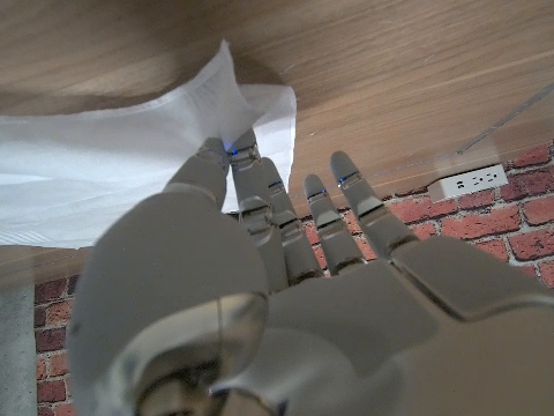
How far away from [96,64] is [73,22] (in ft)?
0.07

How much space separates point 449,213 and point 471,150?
300 mm

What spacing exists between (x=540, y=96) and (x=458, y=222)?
468 millimetres

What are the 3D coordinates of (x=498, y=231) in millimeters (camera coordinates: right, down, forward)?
(563, 56, 675)

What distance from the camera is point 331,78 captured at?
6.88 inches

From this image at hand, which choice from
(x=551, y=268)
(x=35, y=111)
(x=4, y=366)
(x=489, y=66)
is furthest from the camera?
(x=4, y=366)

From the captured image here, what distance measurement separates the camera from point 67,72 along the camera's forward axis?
123mm

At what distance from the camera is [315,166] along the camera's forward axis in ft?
1.11

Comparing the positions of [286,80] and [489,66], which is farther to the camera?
[489,66]

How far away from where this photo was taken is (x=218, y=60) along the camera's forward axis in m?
0.14

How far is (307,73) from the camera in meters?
0.17

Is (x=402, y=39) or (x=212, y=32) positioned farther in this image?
(x=402, y=39)

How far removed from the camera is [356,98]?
207 millimetres

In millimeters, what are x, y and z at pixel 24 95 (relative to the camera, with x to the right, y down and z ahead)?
(-130, -53, 129)

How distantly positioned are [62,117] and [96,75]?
42mm

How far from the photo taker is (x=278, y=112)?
18.5 centimetres

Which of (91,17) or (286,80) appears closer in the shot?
(91,17)

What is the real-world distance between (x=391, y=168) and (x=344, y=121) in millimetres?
236

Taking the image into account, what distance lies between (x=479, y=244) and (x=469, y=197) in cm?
11.5

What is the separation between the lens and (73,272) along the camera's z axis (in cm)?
72.3

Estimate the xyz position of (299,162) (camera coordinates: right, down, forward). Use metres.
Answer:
(0.026, -0.050, 0.307)

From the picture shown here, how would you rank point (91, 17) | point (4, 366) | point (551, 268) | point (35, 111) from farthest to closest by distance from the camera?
1. point (4, 366)
2. point (551, 268)
3. point (35, 111)
4. point (91, 17)

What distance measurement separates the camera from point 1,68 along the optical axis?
11.4cm
